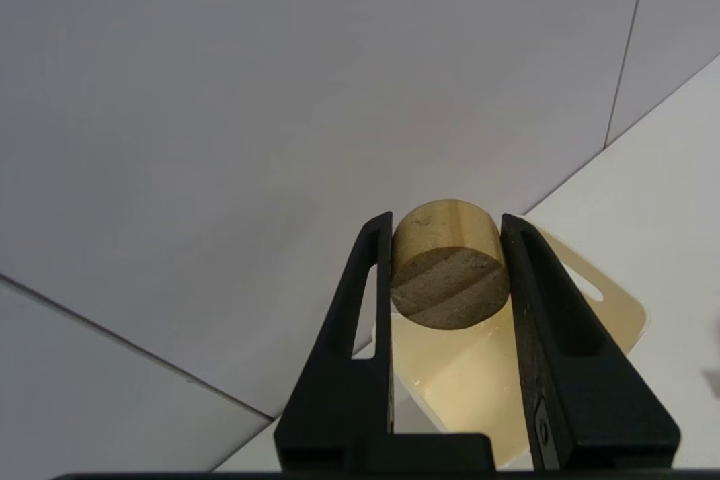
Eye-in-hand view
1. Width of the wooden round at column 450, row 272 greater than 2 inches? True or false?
False.
